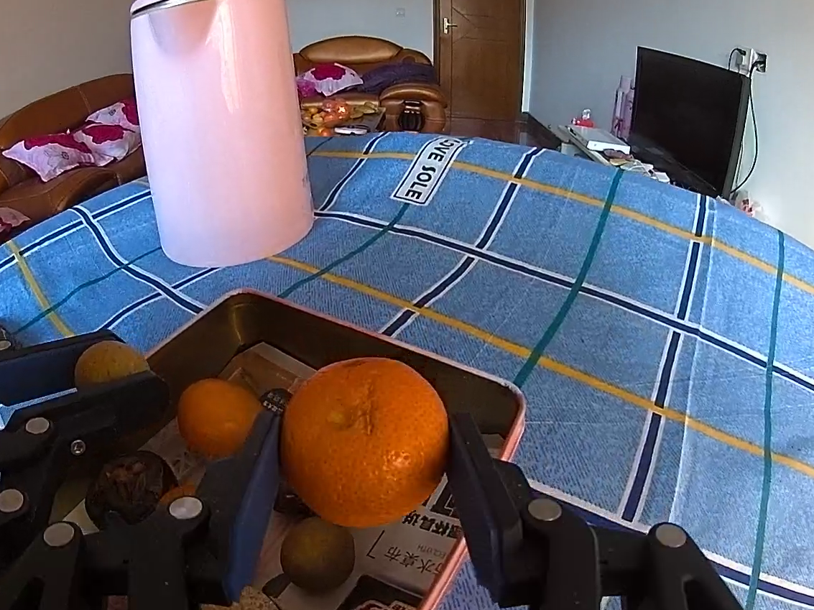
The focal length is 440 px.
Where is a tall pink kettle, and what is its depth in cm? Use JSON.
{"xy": [218, 101], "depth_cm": 26.4}
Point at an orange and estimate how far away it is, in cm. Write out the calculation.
Location: (365, 425)
Endpoints: (281, 442), (447, 442)
Size in pixels = 447 - 281 = 166 px
Actual size ≈ 4.2 cm
Depth = focal length · actual size / size in pixels = 440 · 4.2 / 166 = 11.1 cm
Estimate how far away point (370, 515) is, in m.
0.099
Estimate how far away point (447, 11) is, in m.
3.368
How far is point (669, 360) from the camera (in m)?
0.217
